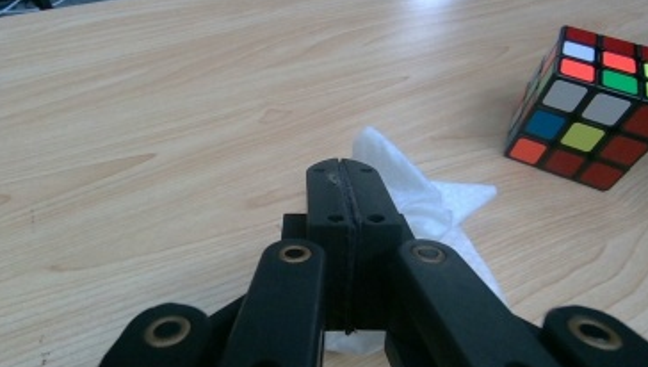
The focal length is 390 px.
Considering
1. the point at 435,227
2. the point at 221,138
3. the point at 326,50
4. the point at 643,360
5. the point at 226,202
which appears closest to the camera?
the point at 643,360

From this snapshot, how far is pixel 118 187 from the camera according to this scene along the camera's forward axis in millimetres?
193

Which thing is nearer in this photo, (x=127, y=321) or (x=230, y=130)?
(x=127, y=321)

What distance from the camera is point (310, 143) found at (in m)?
0.23

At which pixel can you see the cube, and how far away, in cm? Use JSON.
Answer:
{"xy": [602, 109], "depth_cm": 18.9}

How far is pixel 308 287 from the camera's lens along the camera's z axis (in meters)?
0.06

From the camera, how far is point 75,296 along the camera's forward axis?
15.6 cm

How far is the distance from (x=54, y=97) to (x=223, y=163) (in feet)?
0.41

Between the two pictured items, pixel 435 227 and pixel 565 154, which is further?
pixel 565 154

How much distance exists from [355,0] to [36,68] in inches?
10.10

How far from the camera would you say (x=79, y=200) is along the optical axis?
186 millimetres

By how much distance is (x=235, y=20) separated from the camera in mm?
308

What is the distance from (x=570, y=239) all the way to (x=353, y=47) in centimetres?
19.1

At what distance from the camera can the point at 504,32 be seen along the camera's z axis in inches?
12.77

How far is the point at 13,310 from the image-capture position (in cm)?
14.9

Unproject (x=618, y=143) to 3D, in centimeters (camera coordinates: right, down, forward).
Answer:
(14.4, -2.0, 19.7)

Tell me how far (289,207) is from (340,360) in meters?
0.08

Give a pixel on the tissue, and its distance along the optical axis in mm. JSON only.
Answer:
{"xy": [424, 198], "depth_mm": 171}

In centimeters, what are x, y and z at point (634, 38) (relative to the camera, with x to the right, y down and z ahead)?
(25.8, -12.1, 33.3)
